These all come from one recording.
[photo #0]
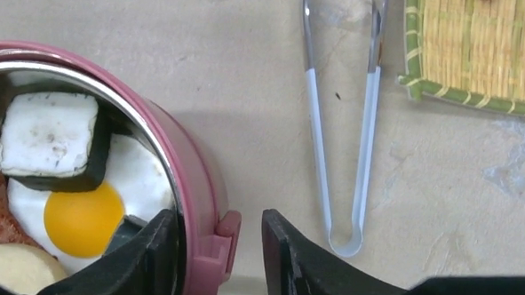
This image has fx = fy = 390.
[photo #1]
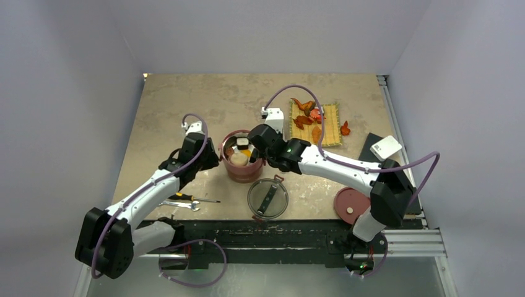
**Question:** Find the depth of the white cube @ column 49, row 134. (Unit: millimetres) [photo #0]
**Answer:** 165 millimeters

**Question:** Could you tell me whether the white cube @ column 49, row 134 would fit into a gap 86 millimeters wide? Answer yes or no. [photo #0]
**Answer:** Yes

